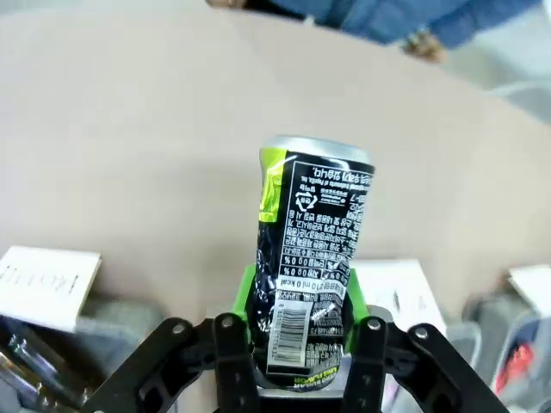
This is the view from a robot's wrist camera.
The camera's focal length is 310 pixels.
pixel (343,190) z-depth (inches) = 4.5
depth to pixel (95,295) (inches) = 11.8
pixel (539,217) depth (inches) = 17.0
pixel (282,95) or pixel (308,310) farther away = pixel (282,95)
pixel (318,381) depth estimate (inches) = 4.8
